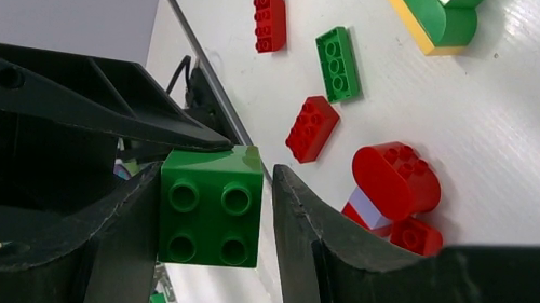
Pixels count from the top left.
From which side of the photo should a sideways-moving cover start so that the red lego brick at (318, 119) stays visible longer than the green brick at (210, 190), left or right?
Left.
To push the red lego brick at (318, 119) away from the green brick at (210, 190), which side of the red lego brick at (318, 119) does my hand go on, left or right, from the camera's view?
Left.
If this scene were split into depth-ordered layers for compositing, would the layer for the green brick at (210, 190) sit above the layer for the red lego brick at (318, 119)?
Yes.
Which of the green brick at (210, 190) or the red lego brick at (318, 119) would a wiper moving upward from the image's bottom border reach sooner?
The green brick.
